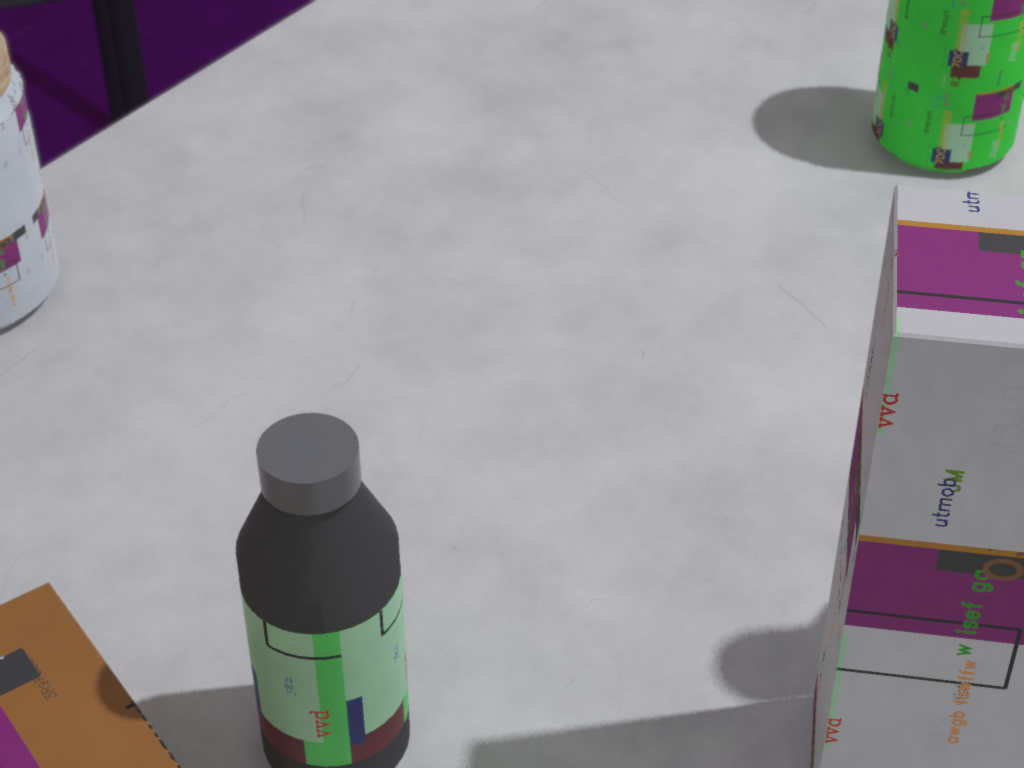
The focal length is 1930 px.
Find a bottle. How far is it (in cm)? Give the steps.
Position in the image: (323, 603)
Opposite edges: (242, 598), (401, 586)
Apparent span = √((401 - 242)² + (598 - 586)²) = 159 px
True span ≈ 4.8 cm
Depth = focal length · true span / apparent span = 1930 · 4.8 / 159 = 58.3 cm
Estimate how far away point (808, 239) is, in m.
0.855
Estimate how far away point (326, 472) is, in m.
0.555
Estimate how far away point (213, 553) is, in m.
0.713
